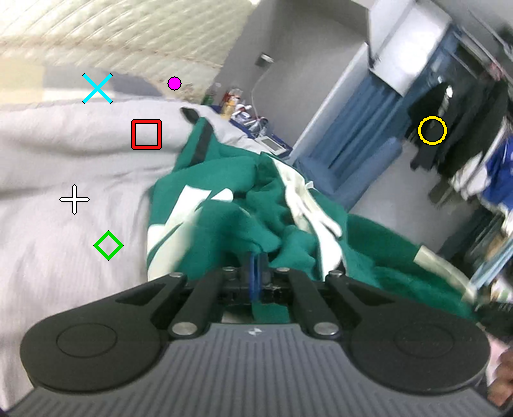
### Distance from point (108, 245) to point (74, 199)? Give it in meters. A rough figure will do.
roughly 0.09 m

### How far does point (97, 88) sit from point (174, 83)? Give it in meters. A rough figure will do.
Just about 0.49 m.

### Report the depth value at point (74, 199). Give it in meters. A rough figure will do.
Somewhere near 0.27 m.

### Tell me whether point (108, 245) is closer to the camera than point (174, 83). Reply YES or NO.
YES

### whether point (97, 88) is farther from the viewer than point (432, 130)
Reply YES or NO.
NO

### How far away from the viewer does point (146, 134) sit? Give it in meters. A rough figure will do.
That's 0.41 m.

